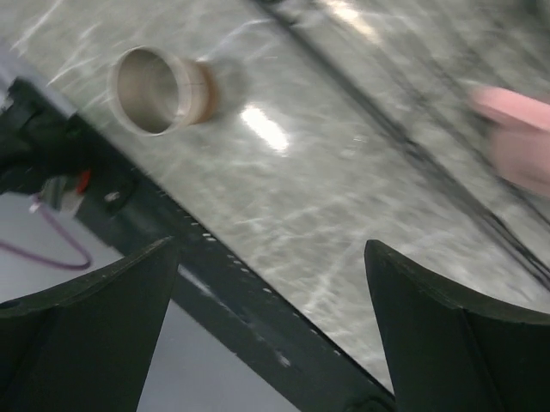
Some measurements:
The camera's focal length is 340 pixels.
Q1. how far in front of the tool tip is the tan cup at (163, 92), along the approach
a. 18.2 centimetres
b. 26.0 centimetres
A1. b

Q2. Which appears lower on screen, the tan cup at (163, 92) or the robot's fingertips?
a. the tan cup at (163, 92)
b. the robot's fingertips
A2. b

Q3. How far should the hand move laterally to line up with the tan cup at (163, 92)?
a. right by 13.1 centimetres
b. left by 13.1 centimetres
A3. b

